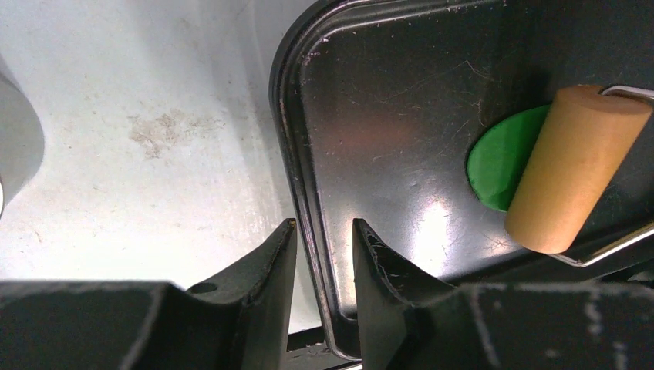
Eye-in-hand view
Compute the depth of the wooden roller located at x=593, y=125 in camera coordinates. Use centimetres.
Depth: 16.1 centimetres.
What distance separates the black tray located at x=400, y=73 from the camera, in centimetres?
16.2 centimetres from the camera.
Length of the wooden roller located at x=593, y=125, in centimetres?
Estimated 9.6 centimetres.
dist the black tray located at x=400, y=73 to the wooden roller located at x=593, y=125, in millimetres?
~98 millimetres
